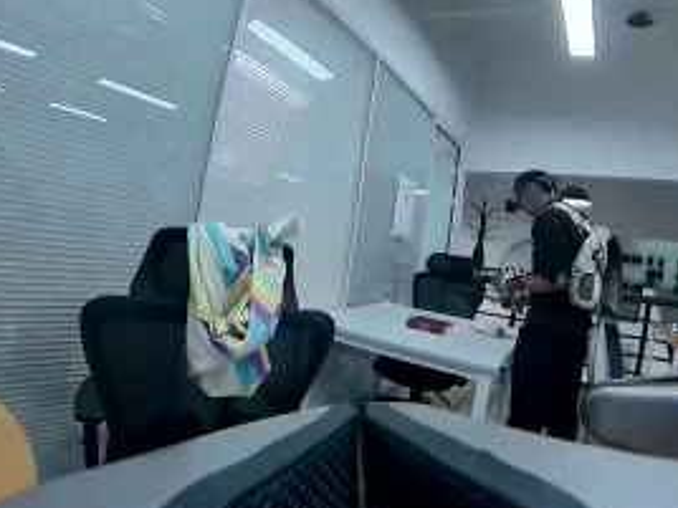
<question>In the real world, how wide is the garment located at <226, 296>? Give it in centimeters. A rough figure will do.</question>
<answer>15</answer>
